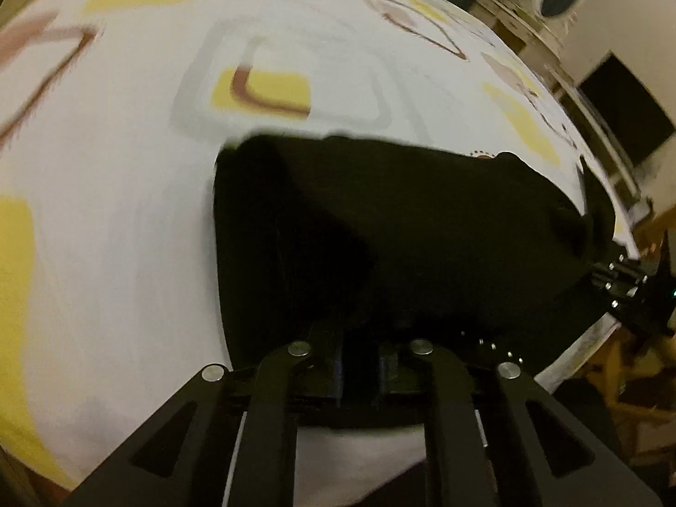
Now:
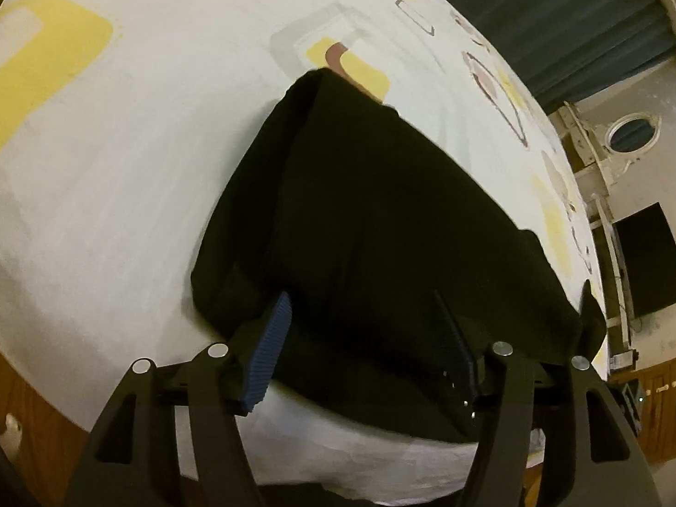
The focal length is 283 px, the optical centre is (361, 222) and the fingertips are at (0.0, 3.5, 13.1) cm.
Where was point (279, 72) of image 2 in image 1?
[198, 146]
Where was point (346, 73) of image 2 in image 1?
[260, 96]
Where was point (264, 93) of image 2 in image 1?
[196, 180]
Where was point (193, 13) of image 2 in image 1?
[91, 133]
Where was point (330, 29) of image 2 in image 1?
[223, 57]
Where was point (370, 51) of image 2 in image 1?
[274, 56]
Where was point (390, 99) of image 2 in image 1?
[316, 97]
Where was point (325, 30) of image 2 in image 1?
[219, 62]
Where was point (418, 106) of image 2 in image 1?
[346, 87]
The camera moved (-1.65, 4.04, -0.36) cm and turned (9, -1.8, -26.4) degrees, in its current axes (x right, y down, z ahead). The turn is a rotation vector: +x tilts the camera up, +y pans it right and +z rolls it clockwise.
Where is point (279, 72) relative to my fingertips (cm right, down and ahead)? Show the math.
In image 1: (198, 146)
Lens distortion: significant, but it mostly cancels in the depth
Without the rotation = (198, 146) rotated by (-9, 1.8, 26.4) degrees = (254, 133)
Parallax in y = 133 − 72 = 61 px
Pixels from centre = 133 − 222 = -89 px
Depth = (focal length × move down − pixels from centre × move ahead) ÷ parallax = (283 × 4.04 − (-89) × (-0.36)) ÷ 61 = (1143.32 − 32.04) ÷ 61 = 1111.28 ÷ 61 = 18.2 cm
Right of the camera ≈ -6.1 cm
Down from the camera ≈ -11.0 cm
Offset = (right, down, depth) − fingertips = (-6.1, -11.0, 18.2) − (0.0, 3.5, 13.1) = (-6.1, -14.5, 5.1) cm
Would the fingertips close on that exact spot? no
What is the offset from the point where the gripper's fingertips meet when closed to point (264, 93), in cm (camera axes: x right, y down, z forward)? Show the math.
In image 1: (196, 180)
Lens distortion: significant, but it mostly cancels in the depth
Without the rotation = (196, 180) rotated by (-9, 1.8, 26.4) degrees = (236, 160)
Parallax in y = 160 − 93 = 67 px
Pixels from centre = 160 − 222 = -62 px
Depth = (focal length × move down − pixels from centre × move ahead) ÷ parallax = (283 × 4.04 − (-62) × (-0.36)) ÷ 67 = (1143.32 − 22.32) ÷ 67 = 1121 ÷ 67 = 16.7 cm
Right of the camera ≈ -6.5 cm
Down from the camera ≈ -8.6 cm
Offset = (right, down, depth) − fingertips = (-6.5, -8.6, 16.7) − (0.0, 3.5, 13.1) = (-6.5, -12.1, 3.6) cm
Would the fingertips close on that exact spot? no
